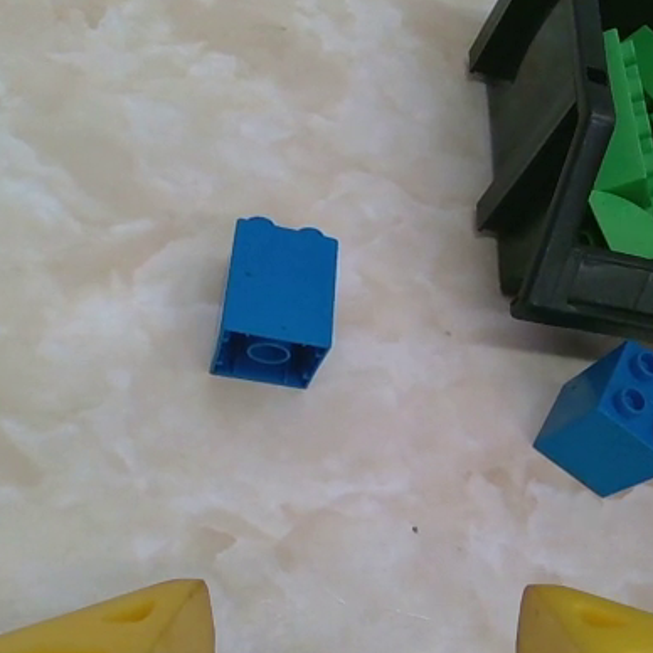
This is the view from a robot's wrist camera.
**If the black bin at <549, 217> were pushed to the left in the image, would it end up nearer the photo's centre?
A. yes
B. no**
A. yes

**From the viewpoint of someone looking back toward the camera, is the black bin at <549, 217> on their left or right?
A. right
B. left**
B. left

